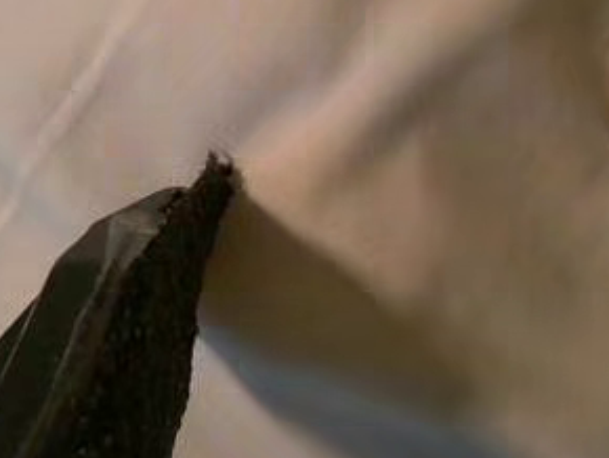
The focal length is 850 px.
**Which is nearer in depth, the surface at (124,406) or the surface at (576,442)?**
The surface at (124,406)

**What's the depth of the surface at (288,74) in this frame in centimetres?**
10 centimetres

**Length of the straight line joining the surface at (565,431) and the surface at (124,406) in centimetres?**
7 centimetres

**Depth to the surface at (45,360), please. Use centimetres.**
8 centimetres

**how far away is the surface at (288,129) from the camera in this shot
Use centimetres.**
11 centimetres

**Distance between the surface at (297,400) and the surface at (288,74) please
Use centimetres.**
5 centimetres

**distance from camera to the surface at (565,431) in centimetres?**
12 centimetres

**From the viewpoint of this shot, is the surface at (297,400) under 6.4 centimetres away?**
No

